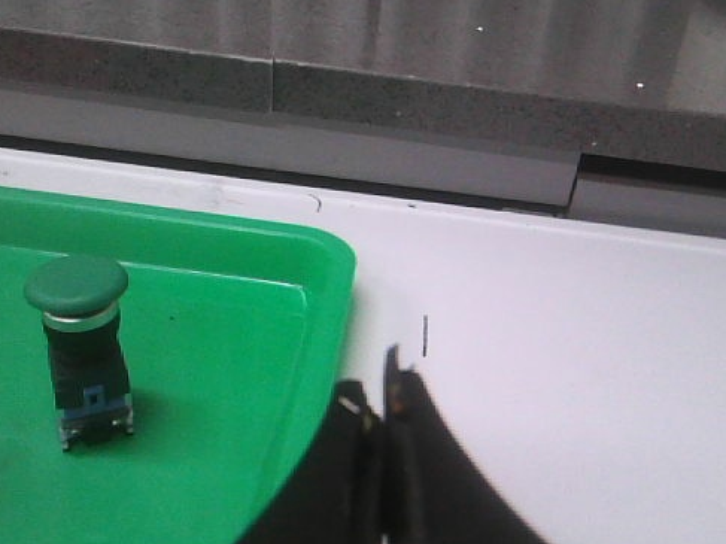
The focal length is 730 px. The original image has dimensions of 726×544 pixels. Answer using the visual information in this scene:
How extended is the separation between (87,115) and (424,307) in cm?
30.1

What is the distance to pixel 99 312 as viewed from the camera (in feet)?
0.94

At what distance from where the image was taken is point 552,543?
30.3cm

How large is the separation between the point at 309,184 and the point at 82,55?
0.603 feet

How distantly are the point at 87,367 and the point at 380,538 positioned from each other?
0.757 ft

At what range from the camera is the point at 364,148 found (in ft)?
1.77

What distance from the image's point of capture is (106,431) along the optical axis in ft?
1.05

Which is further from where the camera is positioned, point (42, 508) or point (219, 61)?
point (219, 61)

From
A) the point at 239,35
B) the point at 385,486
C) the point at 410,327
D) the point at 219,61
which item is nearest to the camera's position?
the point at 385,486

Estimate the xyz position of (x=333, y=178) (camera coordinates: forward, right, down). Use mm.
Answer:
(562, -23, -72)

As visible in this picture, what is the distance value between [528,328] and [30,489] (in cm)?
26.5

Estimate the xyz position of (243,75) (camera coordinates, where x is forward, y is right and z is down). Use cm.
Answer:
(50.9, -8.4, -13.8)

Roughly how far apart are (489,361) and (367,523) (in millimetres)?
324

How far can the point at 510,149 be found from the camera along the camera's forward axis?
1.737 ft

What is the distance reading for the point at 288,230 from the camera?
43.2 centimetres

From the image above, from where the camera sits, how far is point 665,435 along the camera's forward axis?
0.36 meters

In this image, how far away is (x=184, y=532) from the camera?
28.8cm

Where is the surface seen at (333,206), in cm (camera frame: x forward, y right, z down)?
(52.9, -2.2, -4.8)

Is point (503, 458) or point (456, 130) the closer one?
point (503, 458)

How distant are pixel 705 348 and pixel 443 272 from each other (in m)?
0.16

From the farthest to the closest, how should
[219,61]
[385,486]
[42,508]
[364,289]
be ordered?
[219,61]
[364,289]
[42,508]
[385,486]

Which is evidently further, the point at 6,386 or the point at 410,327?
the point at 410,327

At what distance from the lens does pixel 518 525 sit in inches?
2.95
